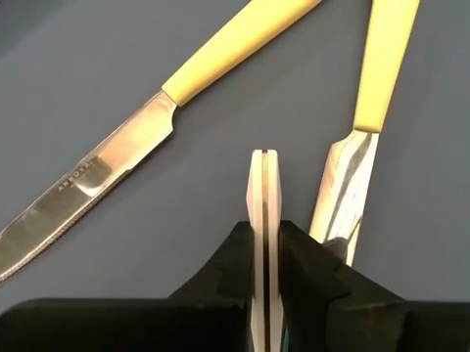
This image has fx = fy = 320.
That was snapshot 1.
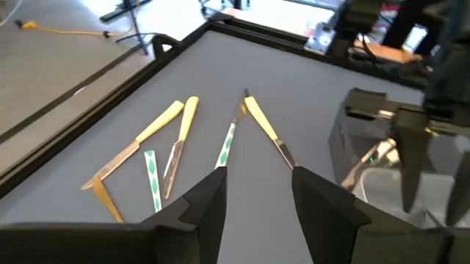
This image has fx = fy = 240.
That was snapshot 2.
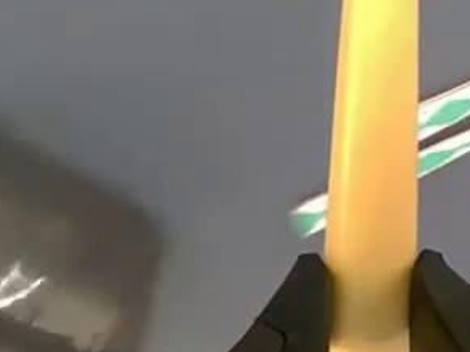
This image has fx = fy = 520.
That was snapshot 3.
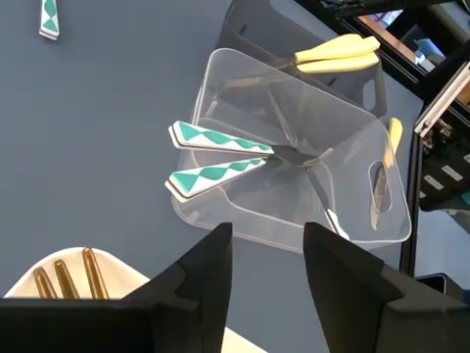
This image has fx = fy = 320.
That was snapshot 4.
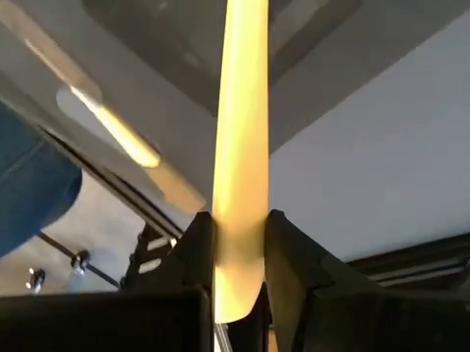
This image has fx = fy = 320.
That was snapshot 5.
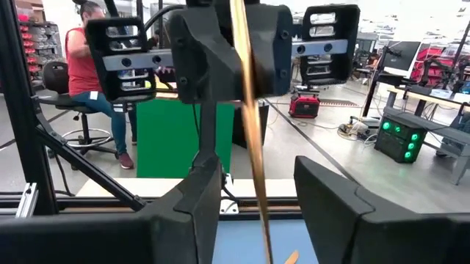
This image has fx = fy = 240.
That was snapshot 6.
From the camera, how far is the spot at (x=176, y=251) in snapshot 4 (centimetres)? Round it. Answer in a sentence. The distance from the camera to the spot at (x=176, y=251) in snapshot 4 is 25 cm.
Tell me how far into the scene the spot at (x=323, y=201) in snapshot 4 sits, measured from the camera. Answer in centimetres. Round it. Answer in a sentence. The spot at (x=323, y=201) in snapshot 4 sits 35 cm from the camera.
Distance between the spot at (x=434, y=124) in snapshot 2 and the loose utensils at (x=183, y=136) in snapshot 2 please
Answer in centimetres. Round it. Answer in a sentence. A string stretched from the spot at (x=434, y=124) in snapshot 2 to the loose utensils at (x=183, y=136) in snapshot 2 would measure 34 cm.
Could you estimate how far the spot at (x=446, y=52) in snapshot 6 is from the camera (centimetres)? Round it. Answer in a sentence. The z-distance from the camera to the spot at (x=446, y=52) in snapshot 6 is 341 cm.
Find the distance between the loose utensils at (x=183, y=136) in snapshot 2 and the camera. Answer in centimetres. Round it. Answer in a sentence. The z-distance from the camera to the loose utensils at (x=183, y=136) in snapshot 2 is 42 cm.
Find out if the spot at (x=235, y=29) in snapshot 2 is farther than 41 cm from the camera Yes.
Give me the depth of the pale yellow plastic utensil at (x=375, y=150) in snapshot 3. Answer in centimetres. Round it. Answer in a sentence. The camera sees the pale yellow plastic utensil at (x=375, y=150) in snapshot 3 at a depth of 9 cm.
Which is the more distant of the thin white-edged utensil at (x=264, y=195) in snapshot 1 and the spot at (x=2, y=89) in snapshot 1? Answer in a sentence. Of the thin white-edged utensil at (x=264, y=195) in snapshot 1 and the spot at (x=2, y=89) in snapshot 1, the one farther from the camera is the spot at (x=2, y=89) in snapshot 1.
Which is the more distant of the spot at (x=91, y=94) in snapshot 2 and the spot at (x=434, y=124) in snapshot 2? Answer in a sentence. Of the spot at (x=91, y=94) in snapshot 2 and the spot at (x=434, y=124) in snapshot 2, the one with the larger depth is the spot at (x=91, y=94) in snapshot 2.
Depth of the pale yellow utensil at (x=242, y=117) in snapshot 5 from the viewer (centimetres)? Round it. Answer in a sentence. Measured from the camera, the pale yellow utensil at (x=242, y=117) in snapshot 5 is 10 cm away.
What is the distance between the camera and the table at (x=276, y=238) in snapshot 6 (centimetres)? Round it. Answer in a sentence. The table at (x=276, y=238) in snapshot 6 appears at a camera distance of 57 cm.
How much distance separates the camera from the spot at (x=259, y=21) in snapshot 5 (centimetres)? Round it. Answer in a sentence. The spot at (x=259, y=21) in snapshot 5 sits 10 cm from the camera.
